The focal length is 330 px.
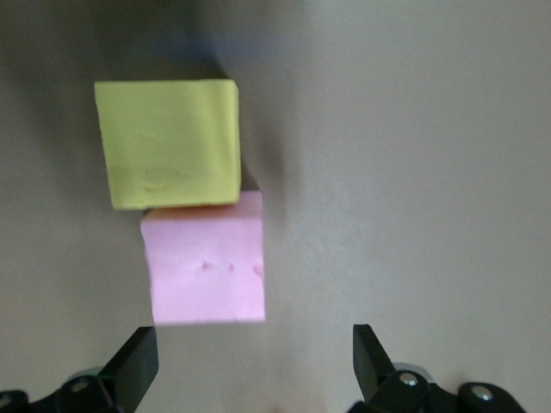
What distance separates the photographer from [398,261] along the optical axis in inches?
9.71

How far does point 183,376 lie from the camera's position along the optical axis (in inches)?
10.21

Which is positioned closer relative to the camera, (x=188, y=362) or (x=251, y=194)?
(x=251, y=194)

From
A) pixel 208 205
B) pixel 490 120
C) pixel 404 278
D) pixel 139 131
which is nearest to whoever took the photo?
pixel 139 131

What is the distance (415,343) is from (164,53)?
27.9cm

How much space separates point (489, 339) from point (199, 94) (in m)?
0.29

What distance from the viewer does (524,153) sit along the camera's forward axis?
231 millimetres

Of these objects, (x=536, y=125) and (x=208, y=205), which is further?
(x=536, y=125)

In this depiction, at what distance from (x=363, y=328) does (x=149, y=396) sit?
20.7cm

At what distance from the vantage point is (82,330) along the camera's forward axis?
0.793 ft

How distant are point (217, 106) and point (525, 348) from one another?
12.38 inches

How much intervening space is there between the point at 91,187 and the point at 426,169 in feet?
0.74

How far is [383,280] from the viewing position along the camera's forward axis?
0.25 metres

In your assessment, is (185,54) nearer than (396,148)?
Yes

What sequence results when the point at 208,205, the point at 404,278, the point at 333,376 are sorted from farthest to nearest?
the point at 333,376 → the point at 404,278 → the point at 208,205

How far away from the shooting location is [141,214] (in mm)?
222

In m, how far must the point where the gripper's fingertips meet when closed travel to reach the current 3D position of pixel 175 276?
0.05

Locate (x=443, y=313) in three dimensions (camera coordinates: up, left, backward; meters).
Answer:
(-0.084, -0.132, -0.262)

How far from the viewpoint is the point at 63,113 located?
0.663 feet

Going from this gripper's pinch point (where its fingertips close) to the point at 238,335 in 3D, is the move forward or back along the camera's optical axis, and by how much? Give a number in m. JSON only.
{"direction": "forward", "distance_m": 0.090}

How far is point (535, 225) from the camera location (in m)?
0.25

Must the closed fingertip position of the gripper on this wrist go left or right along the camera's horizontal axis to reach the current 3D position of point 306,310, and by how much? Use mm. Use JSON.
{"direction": "right", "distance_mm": 32}

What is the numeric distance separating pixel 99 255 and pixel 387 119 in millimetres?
216

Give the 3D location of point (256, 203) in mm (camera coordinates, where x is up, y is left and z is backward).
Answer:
(3, 13, -197)

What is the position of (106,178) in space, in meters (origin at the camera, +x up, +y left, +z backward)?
(0.019, 0.111, -0.214)

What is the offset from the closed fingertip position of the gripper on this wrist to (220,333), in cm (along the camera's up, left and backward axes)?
(-3.6, 3.2, -8.8)

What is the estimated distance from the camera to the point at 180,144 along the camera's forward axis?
155 mm
